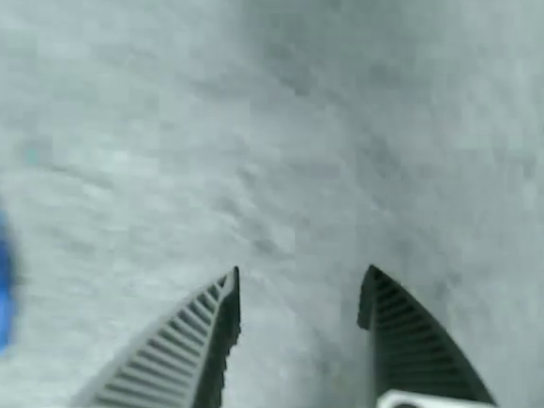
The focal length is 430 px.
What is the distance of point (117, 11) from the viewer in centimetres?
18.5

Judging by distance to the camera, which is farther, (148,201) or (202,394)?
(148,201)

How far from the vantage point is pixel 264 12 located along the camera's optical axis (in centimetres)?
18.7

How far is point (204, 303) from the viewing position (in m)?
0.11

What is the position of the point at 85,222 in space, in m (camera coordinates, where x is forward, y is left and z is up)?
(0.221, 0.096, -0.009)

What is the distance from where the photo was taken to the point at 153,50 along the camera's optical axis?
0.628 ft

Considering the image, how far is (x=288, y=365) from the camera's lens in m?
0.25

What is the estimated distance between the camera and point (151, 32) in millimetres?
189

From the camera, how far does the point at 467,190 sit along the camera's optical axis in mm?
219

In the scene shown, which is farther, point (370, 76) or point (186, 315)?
point (370, 76)

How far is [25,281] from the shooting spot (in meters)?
0.23

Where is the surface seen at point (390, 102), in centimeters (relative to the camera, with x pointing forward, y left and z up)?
(20.2, -5.5, 4.7)

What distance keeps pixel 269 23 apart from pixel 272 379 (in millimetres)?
190

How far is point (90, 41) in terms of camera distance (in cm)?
19.0

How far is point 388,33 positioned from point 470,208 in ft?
0.32

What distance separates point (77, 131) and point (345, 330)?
0.18 meters

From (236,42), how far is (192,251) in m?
0.11

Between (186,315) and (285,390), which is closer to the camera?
(186,315)

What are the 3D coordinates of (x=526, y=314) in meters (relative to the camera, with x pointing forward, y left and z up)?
(0.254, -0.150, -0.065)

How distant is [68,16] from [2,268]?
0.13 metres

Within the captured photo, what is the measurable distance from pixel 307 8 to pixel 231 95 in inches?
1.96
